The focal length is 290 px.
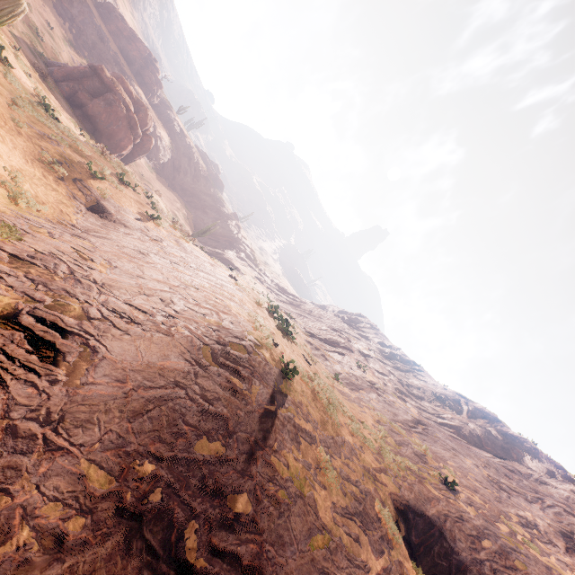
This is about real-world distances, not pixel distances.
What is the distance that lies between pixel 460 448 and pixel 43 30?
51246mm

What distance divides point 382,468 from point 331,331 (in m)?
23.5

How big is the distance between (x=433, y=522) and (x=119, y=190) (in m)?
17.5

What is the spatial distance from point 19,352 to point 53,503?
1971 mm

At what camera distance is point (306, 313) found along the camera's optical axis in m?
47.1

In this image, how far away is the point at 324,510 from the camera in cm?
621

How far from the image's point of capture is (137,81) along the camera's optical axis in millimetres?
47250

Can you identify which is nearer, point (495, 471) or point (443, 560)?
point (443, 560)

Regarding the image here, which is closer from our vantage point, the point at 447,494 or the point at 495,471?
the point at 447,494

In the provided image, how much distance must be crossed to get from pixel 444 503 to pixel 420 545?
2.36m

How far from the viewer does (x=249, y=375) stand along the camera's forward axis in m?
6.79

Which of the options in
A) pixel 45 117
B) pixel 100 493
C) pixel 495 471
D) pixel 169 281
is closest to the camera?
pixel 100 493

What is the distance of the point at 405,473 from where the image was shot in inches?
412

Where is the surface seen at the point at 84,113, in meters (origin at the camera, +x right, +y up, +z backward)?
(-16.36, 14.04, -23.22)

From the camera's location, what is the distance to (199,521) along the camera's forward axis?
13.8 feet

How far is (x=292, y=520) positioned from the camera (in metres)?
5.33

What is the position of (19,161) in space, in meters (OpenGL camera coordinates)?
(-8.29, 3.90, -8.89)

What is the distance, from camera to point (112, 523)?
3.54 meters

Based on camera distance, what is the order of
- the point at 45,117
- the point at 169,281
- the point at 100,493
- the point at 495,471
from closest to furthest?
the point at 100,493 < the point at 169,281 < the point at 45,117 < the point at 495,471

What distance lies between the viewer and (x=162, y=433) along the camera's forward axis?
15.1 ft

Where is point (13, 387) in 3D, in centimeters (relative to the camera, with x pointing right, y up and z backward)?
(-344, -126, -360)

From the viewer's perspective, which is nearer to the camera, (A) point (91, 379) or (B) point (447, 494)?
(A) point (91, 379)

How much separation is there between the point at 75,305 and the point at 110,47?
54.9 metres
